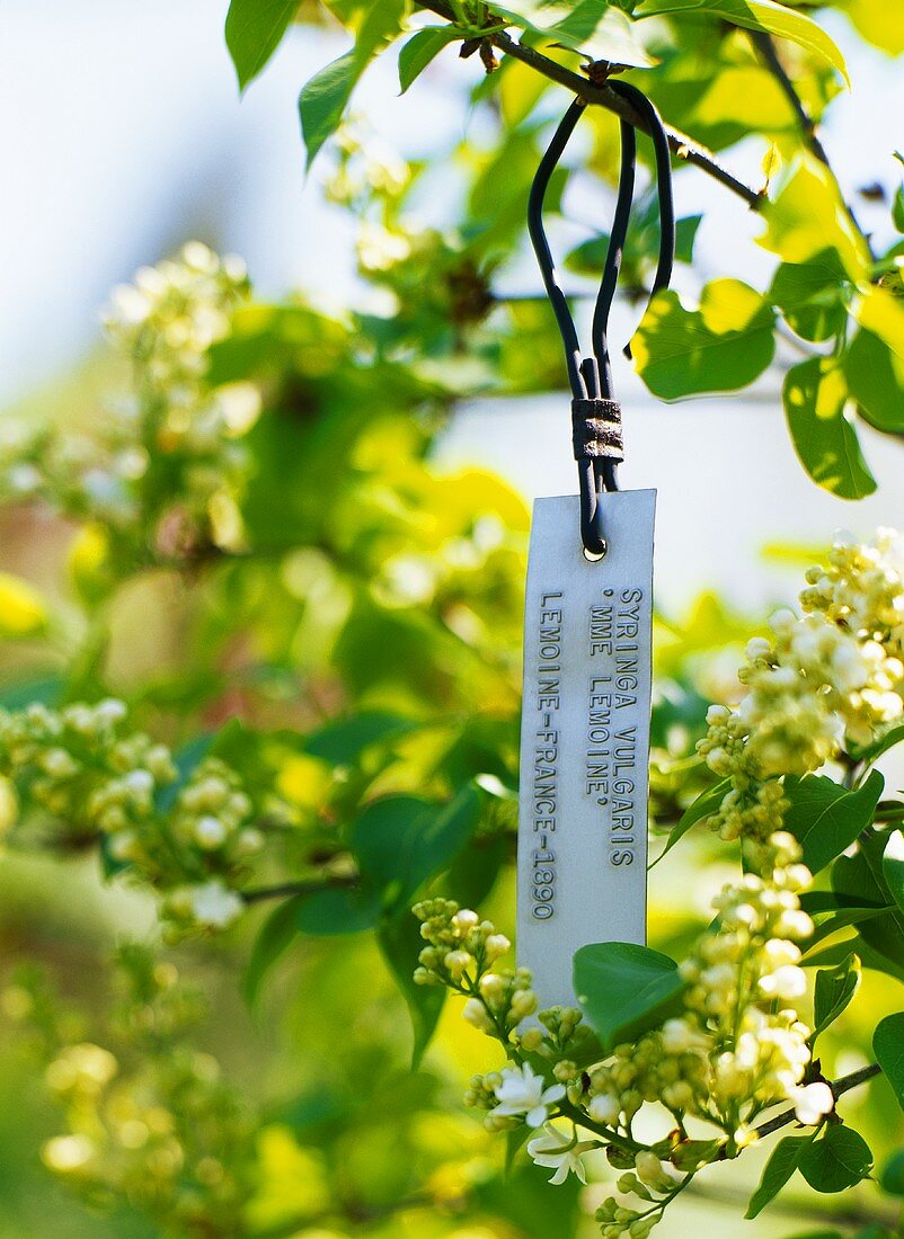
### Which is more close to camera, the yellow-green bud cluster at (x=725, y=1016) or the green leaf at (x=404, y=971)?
the yellow-green bud cluster

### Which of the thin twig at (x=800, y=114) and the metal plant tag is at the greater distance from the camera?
the thin twig

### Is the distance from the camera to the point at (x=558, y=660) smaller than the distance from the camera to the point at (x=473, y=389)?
yes

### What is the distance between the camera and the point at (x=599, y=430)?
404 mm

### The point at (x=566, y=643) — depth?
392 mm

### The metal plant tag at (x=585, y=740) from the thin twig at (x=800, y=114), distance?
203 mm

